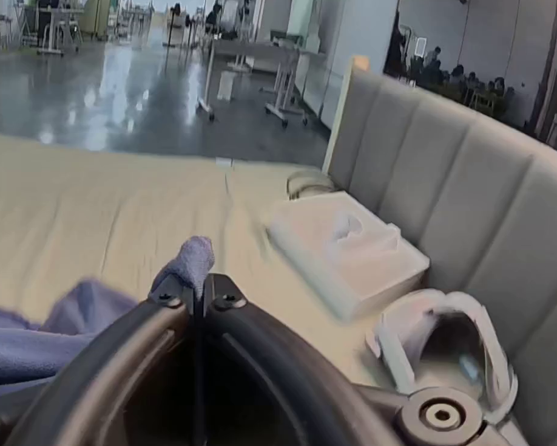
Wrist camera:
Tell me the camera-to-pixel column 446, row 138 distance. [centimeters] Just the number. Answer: 64.2
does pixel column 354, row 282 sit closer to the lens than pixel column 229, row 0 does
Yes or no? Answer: Yes
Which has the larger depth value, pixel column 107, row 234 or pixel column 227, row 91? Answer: pixel column 227, row 91
